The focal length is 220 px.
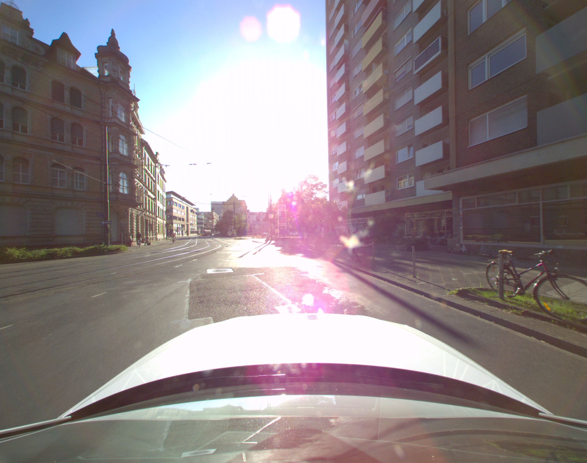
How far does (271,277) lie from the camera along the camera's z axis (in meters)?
7.47

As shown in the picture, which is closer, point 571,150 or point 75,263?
point 571,150

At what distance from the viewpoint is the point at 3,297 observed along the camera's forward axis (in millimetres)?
5423

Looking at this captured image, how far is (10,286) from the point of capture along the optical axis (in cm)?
661

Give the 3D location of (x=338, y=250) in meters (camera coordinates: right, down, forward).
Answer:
(3.10, 1.52, 16.59)

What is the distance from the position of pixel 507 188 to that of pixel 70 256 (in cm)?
2693

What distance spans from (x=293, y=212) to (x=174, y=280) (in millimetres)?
50182

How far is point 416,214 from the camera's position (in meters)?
22.4

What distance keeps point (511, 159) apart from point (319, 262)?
8.62 m

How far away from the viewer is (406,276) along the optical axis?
22.3 ft

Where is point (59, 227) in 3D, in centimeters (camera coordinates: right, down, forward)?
(-2211, -19, 2039)

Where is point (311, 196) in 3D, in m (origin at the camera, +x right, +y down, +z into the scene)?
(3.26, -8.01, 52.06)

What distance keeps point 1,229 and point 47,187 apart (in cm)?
450

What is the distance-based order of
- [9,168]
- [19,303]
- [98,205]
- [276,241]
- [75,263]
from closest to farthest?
[19,303] → [75,263] → [9,168] → [98,205] → [276,241]

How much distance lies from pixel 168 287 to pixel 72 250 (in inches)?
683

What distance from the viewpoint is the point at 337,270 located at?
8.70m

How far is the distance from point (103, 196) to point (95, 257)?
1126cm

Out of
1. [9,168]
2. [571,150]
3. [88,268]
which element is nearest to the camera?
[571,150]

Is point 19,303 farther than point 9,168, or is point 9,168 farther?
point 9,168

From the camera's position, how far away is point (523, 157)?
26.1ft

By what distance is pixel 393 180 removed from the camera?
23.4m

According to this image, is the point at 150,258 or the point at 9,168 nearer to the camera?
the point at 150,258

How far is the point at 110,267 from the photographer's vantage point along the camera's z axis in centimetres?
1004
